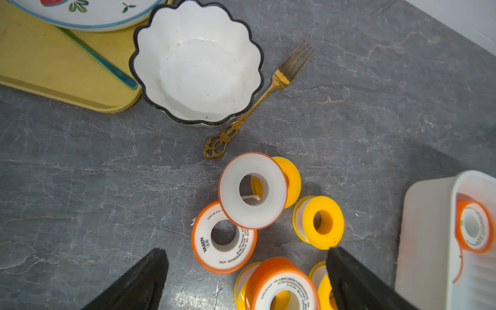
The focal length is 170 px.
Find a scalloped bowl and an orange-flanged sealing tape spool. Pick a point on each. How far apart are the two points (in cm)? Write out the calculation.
Scalloped bowl: at (197, 59), depth ≈ 22.4 cm
Orange-flanged sealing tape spool: at (276, 277), depth ≈ 16.9 cm
Difference in the image plane ≈ 24.6 cm
Depth difference = 22.4 − 16.9 = 5.5 cm
Straight-line distance = √(difference in the image plane² + depth difference²) = √(24.6² + 5.5²) = 25.2 cm
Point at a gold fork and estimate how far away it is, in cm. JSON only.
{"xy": [283, 76], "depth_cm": 25.5}
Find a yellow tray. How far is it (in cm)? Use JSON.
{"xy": [47, 67], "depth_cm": 19.4}
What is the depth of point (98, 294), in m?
0.176
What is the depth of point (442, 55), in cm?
34.1
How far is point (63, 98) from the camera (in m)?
0.193
